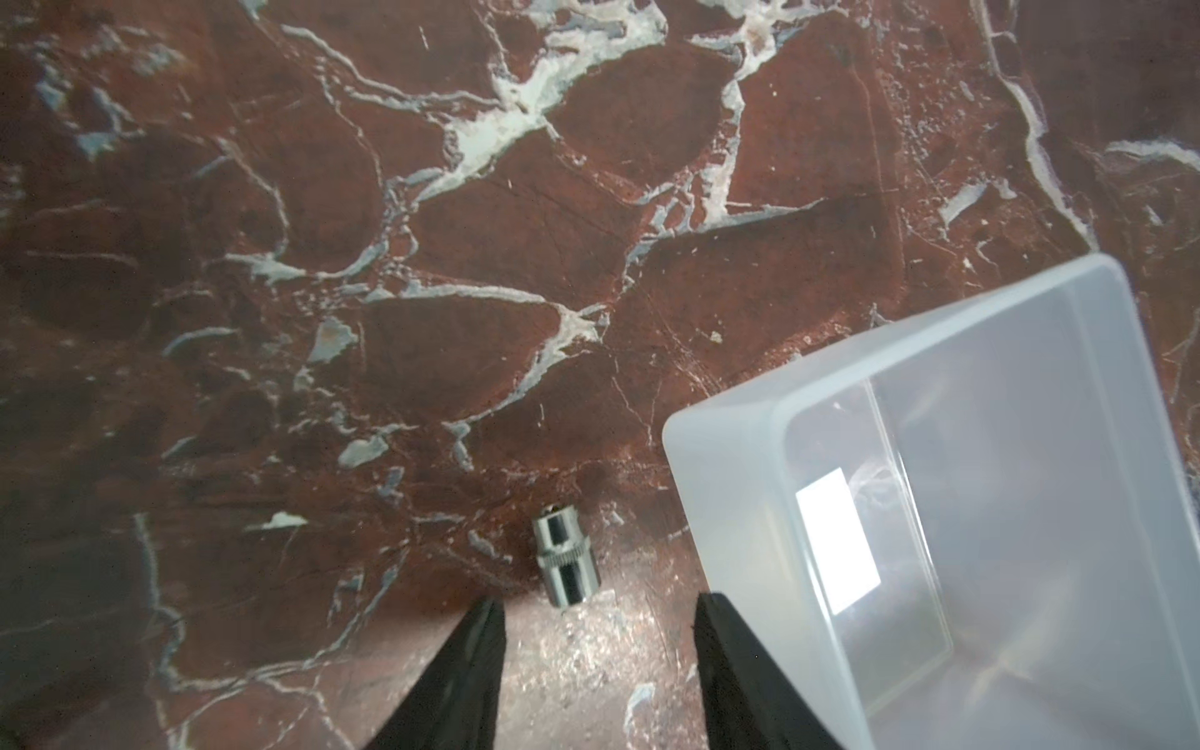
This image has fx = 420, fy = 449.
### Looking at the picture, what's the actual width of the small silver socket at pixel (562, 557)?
0.7 in

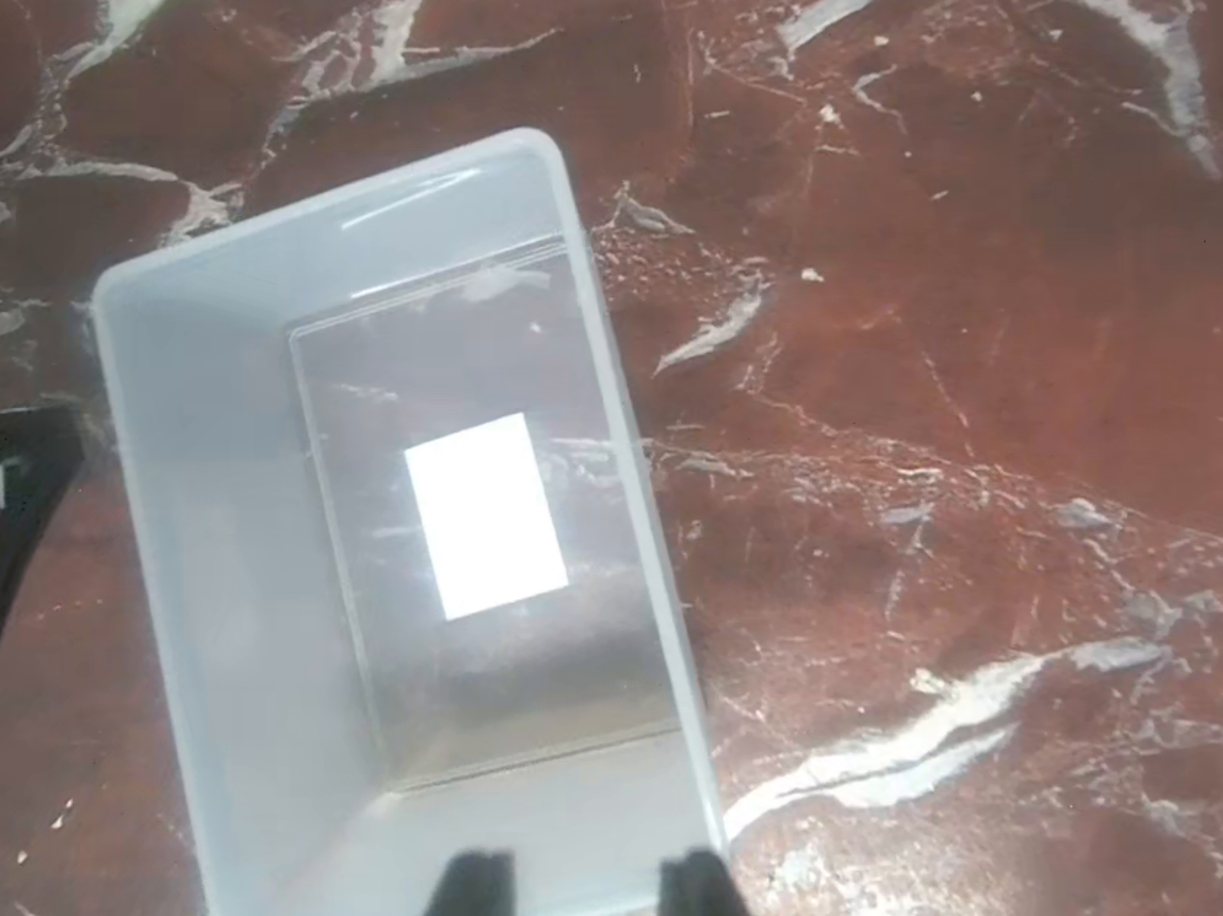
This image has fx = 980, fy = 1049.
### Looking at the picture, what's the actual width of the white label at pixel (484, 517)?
1.4 in

